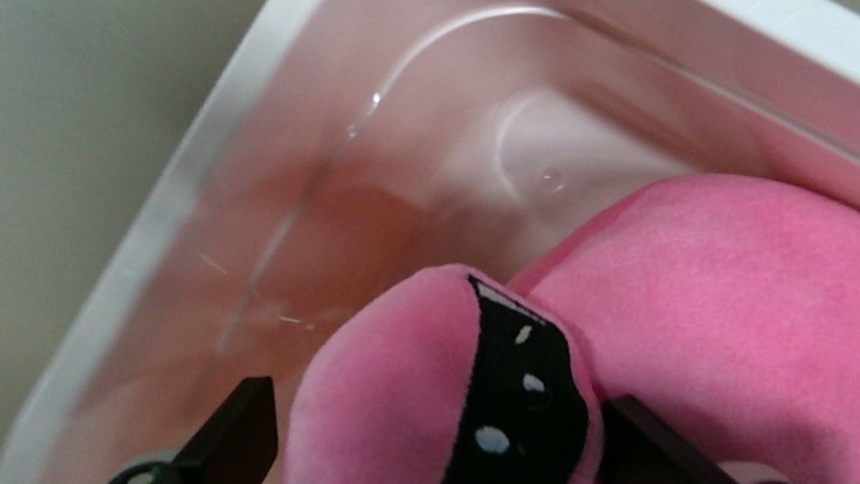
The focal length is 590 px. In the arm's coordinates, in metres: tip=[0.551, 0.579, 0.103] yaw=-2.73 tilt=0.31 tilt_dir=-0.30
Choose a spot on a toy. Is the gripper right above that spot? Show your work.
Toy: at (753, 306)
Spot straight below the gripper: (447, 385)
Gap right in the image ≈ 0.081 m
Gap up in the image ≈ 0.023 m
Image right, in the arm's axes = (cos(yaw), sin(yaw)) = (cos(-2.73), sin(-2.73)) = (-0.916, -0.400)
Image up, in the arm's axes = (-sin(yaw), cos(yaw)) = (0.400, -0.916)
Move = gap right * image right + gap up * image up = 0.081 * (-0.916, -0.400) + 0.023 * (0.400, -0.916) = (-0.065, -0.053) m
New position = tip + move = (0.551, 0.579) + (-0.065, -0.053) = (0.486, 0.526) m
Length of the move = sqrt((-0.065)^2 + (-0.053)^2) = 0.084 m
Lined up (within 0.02 m)? 0.084 >= 0.02, so no
